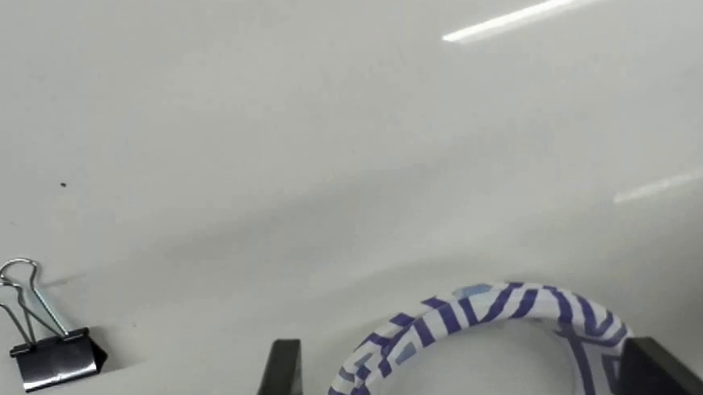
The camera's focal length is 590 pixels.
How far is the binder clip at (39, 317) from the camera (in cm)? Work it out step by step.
Actual span ≈ 5.6 cm
Opposite edges: (11, 259), (70, 381)
Span in pixels = √((70 - 11)² + (381 - 259)²) = 136 px
Depth = focal length × actual span / span in pixels = 590 × 5.6 / 136 = 24.3 cm
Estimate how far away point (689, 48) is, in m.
0.237
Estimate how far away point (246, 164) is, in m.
0.236
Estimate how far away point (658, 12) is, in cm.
23.0
